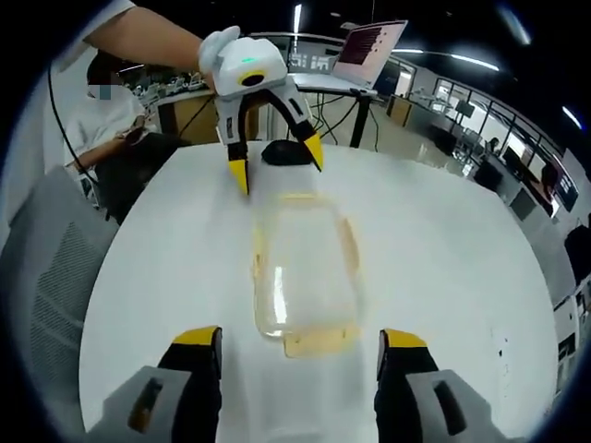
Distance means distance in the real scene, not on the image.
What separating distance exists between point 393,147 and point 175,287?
10.710 ft

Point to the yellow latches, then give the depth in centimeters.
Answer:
(319, 342), 15.1 centimeters

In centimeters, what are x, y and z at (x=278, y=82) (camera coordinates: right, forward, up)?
(-2.2, 16.5, 16.9)

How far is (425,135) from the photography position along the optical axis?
3.51 m

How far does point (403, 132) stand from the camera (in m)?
3.35

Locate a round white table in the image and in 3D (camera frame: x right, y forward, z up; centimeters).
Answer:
(166,277), at (-14.7, 17.9, -4.7)

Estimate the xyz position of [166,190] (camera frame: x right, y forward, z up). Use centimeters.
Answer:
(-22.6, 27.4, 7.8)

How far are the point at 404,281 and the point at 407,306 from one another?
0.03m

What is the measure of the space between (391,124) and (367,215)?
4786 millimetres

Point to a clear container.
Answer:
[305,277]

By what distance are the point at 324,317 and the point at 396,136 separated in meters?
3.96

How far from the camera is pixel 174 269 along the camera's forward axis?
0.19 metres

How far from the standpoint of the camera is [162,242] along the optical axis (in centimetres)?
20.7

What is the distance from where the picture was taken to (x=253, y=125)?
164.5 cm

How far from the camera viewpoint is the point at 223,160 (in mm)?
340

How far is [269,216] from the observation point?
0.25 metres

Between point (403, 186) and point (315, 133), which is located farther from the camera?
point (403, 186)

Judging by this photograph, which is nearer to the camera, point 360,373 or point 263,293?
point 360,373

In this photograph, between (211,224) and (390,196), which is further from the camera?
(390,196)

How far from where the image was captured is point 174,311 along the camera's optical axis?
0.16 m
